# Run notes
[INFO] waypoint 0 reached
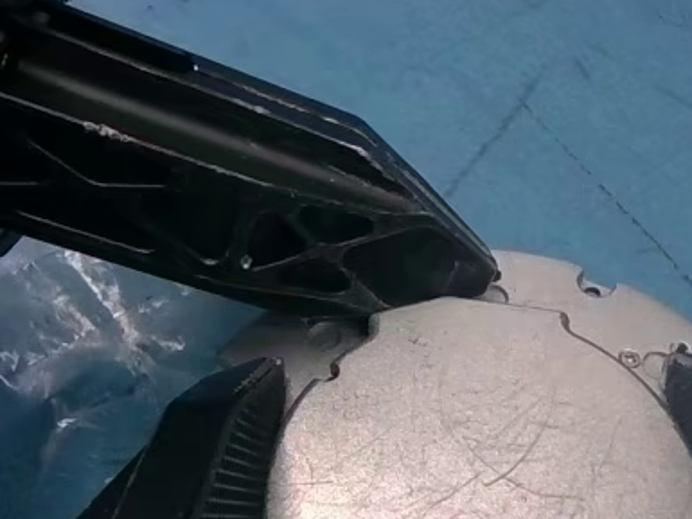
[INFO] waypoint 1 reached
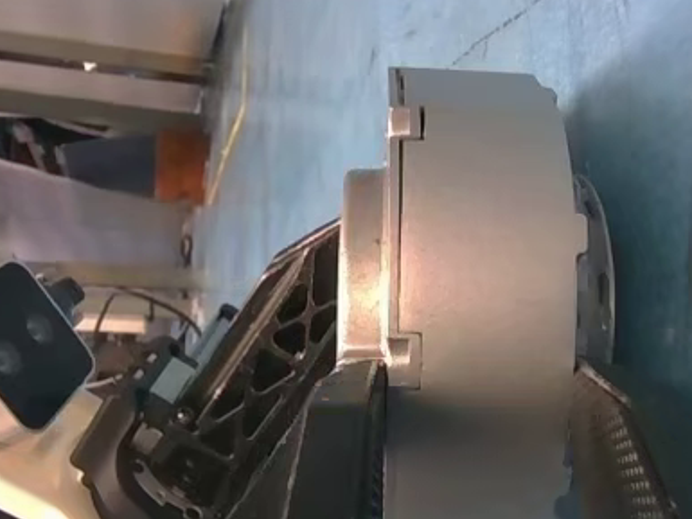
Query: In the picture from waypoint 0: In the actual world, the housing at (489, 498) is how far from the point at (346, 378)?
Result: It comes to 1.0 inches.
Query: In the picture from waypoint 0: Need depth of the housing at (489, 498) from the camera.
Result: Depth: 3.3 inches.
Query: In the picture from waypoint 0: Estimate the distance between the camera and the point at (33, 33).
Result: Maybe 3.6 inches.
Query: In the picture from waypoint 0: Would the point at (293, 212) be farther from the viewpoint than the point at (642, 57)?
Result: No.
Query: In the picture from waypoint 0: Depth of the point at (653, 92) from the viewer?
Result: Roughly 7.7 inches.
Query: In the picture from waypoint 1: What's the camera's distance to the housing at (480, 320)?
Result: 3.7 inches.
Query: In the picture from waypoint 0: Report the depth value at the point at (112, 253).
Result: That's 3.9 inches.
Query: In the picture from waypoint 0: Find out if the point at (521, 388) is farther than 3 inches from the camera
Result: Yes.
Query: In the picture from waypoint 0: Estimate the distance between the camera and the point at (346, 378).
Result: The point at (346, 378) sits about 3.7 inches away.
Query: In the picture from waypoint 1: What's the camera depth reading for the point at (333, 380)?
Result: That's 3.6 inches.
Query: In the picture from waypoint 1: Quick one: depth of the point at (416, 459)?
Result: Roughly 3.9 inches.
